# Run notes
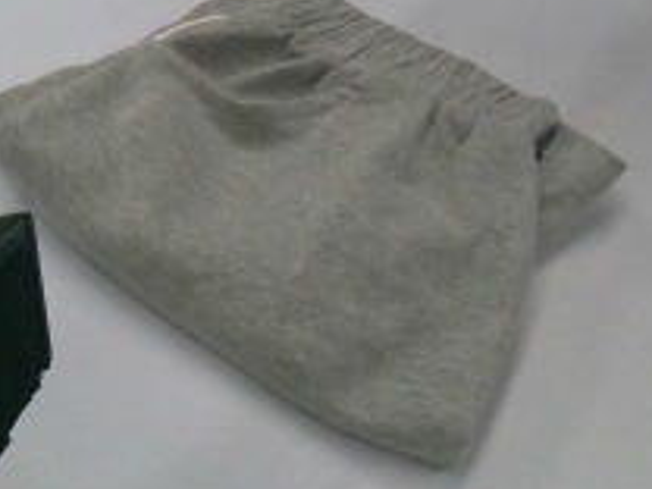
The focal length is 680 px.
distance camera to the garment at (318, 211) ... 24.8 cm
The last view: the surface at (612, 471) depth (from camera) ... 22.5 cm
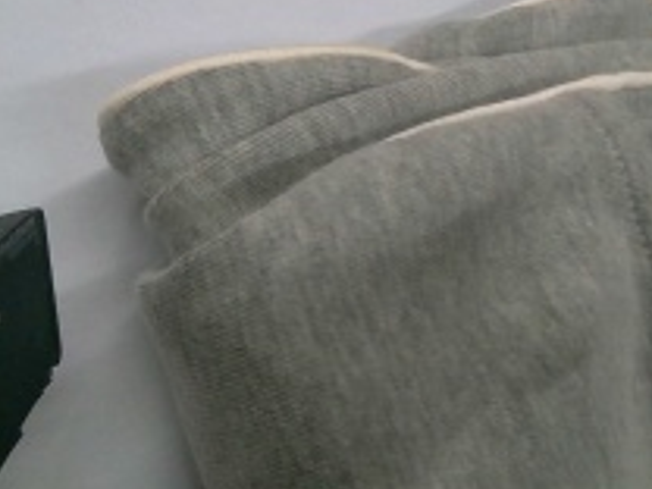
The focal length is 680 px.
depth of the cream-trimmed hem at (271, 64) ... 10.9 cm
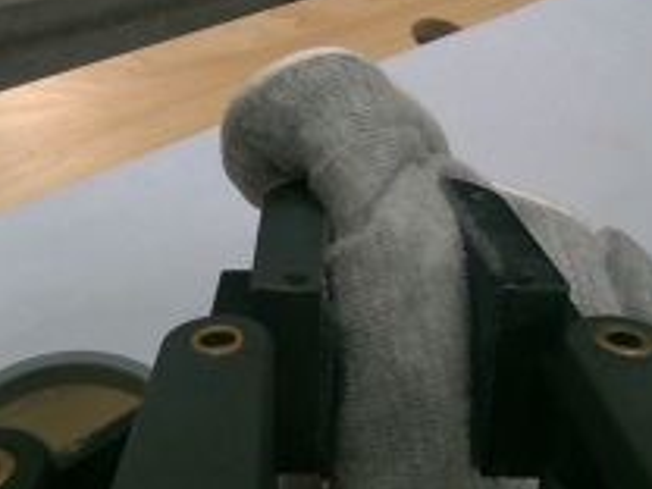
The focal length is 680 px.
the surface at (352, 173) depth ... 9.6 cm
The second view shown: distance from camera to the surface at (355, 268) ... 9.3 cm
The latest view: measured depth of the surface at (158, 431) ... 6.1 cm
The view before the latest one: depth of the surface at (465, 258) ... 10.4 cm
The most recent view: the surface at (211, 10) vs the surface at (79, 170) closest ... The surface at (79, 170)
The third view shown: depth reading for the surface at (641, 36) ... 53.0 cm
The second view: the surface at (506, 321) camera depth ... 10.5 cm
